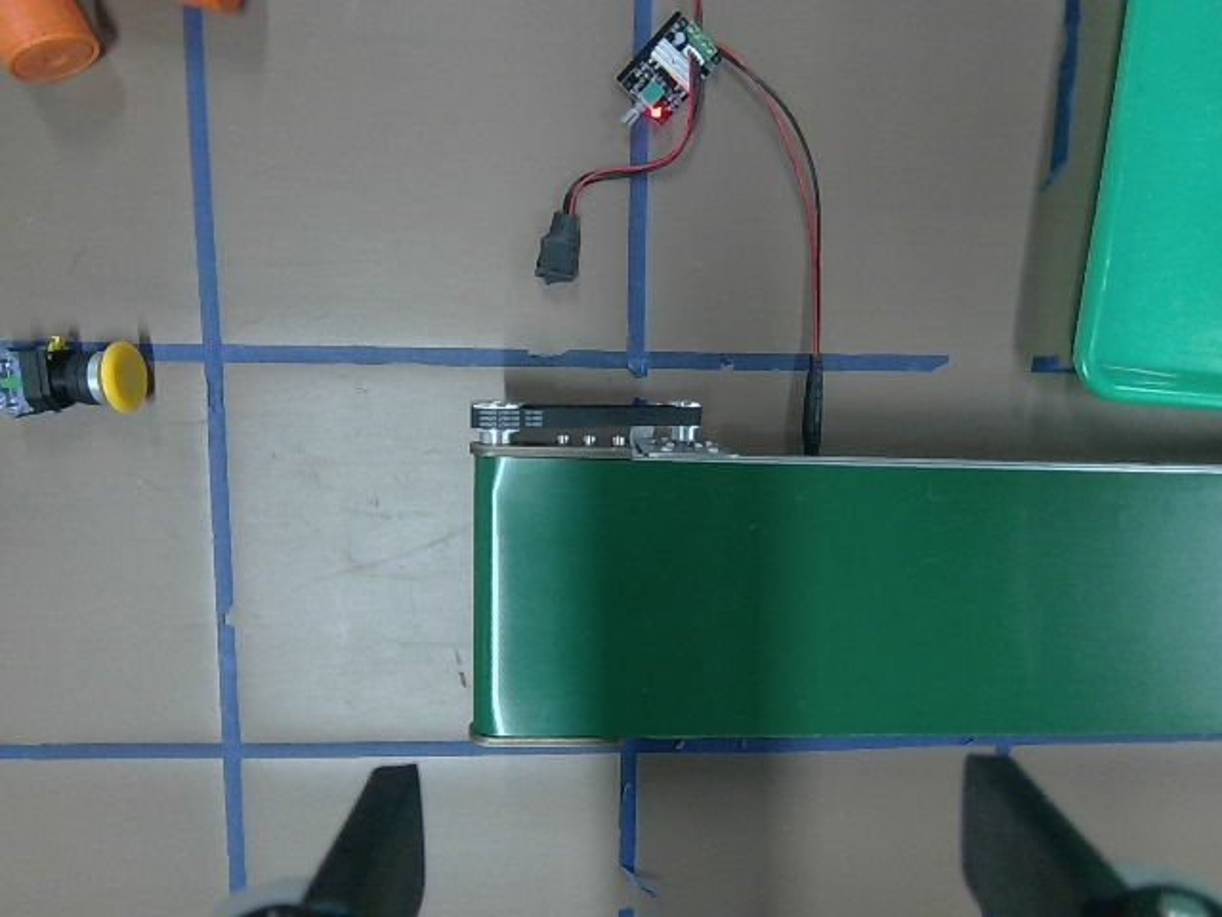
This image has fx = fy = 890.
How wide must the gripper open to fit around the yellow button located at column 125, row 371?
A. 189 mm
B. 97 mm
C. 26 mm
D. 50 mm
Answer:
C
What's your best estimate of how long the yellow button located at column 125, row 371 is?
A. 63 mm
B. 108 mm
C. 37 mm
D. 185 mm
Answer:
C
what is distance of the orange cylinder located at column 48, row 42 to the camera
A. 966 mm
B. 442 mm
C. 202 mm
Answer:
B
